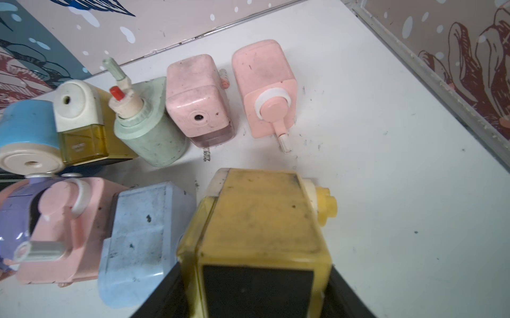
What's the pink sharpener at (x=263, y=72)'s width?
Roughly 5.3 centimeters.
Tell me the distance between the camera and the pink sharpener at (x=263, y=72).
Roughly 16.9 centimeters.
